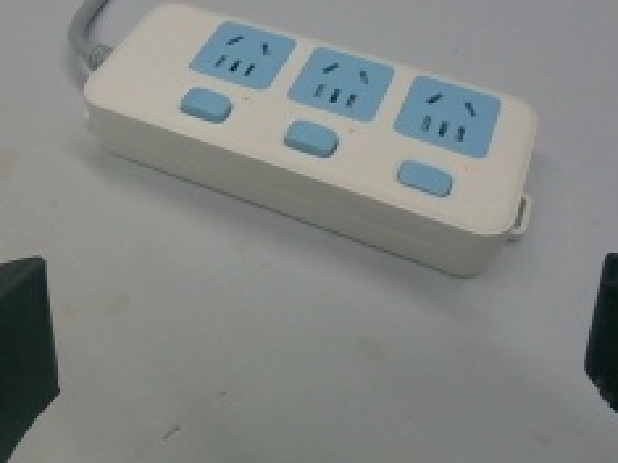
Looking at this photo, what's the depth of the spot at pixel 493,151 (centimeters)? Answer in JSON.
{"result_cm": 20.9}

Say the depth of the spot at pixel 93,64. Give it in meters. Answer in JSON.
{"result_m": 0.241}

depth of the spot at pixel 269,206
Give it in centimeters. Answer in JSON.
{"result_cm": 22.0}

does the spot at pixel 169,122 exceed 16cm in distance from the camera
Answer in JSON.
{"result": true}

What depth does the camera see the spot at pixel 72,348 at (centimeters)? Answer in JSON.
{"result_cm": 18.6}

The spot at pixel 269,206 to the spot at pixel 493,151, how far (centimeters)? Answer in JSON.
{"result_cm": 8.3}

